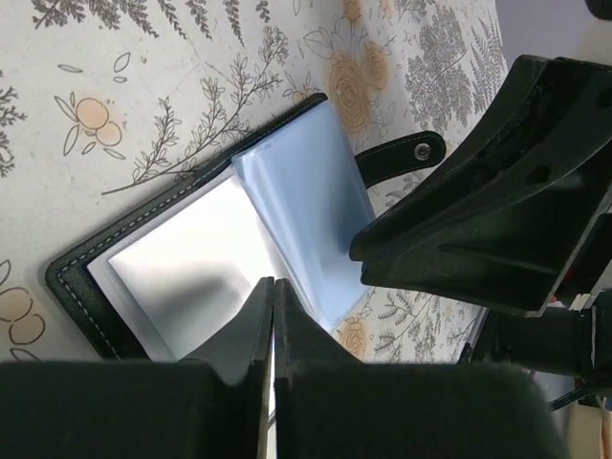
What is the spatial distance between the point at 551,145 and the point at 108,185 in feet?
0.529

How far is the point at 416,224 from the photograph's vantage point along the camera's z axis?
0.197 m

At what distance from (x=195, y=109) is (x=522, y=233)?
14.6 cm

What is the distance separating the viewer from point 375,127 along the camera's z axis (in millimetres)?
262

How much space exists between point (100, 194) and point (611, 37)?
0.683 ft

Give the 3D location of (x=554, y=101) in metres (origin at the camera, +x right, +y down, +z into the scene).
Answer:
(0.107, -0.055, 0.184)

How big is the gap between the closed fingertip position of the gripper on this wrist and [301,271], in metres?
0.037

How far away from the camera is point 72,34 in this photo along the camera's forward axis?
121mm

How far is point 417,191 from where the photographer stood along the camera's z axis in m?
0.197

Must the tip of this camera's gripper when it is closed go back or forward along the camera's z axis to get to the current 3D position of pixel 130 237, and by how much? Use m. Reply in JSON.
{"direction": "back", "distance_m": 0.022}

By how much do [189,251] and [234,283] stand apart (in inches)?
0.95

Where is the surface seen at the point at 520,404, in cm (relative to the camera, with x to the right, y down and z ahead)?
(1.6, 1.3, 3.2)

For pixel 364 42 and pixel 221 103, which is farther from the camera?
pixel 364 42

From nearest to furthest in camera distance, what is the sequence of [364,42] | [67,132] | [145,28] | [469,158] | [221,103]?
1. [67,132]
2. [145,28]
3. [221,103]
4. [469,158]
5. [364,42]

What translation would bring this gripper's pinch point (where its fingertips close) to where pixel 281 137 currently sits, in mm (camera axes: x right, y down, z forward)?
(0, -60, 30)

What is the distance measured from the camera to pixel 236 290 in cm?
15.7

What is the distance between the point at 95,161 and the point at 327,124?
11.4 centimetres

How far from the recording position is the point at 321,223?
0.197 metres

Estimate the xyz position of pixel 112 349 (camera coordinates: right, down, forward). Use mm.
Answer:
(-59, 36, 121)

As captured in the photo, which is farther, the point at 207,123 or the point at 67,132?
the point at 207,123

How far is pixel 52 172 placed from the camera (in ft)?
0.375

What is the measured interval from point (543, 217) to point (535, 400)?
6.63 inches

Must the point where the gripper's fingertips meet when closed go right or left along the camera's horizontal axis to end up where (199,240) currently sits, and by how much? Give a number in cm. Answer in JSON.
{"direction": "left", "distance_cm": 2.7}

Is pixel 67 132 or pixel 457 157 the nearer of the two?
pixel 67 132

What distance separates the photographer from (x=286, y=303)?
0.115m

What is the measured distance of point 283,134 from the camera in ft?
0.588

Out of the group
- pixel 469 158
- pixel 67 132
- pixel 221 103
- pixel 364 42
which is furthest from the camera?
pixel 364 42
